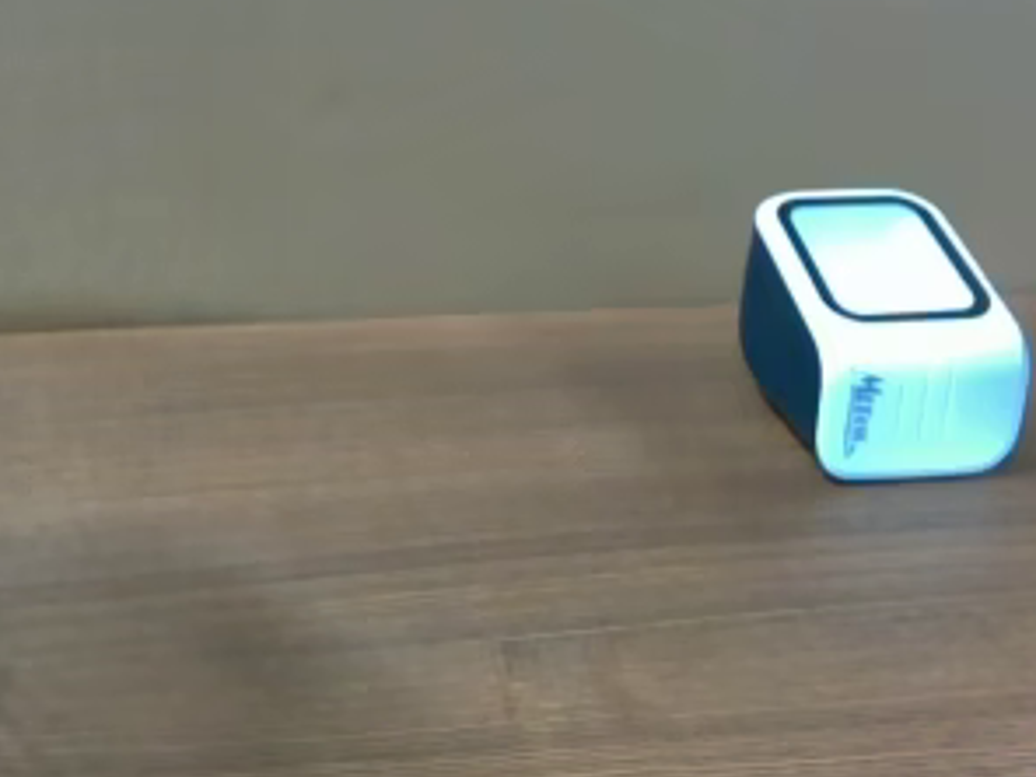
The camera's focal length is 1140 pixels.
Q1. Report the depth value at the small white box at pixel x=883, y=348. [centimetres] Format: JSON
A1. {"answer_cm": 44.9}

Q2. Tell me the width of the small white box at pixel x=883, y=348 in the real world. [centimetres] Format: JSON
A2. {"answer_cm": 11.5}

